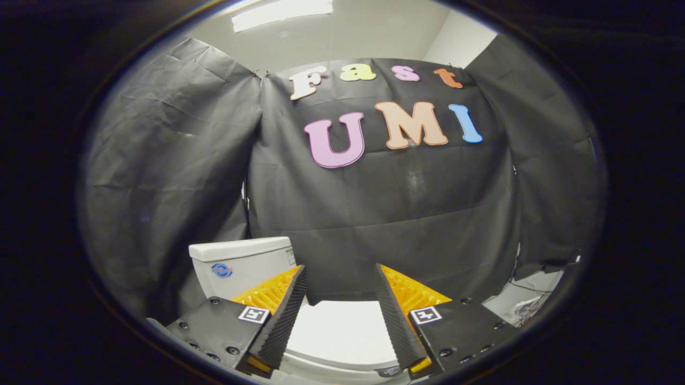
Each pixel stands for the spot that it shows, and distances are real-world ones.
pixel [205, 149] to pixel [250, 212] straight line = 40.1 cm.
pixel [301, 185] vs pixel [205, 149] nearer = Pixel [205, 149].
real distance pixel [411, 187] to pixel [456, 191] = 23.8 cm.
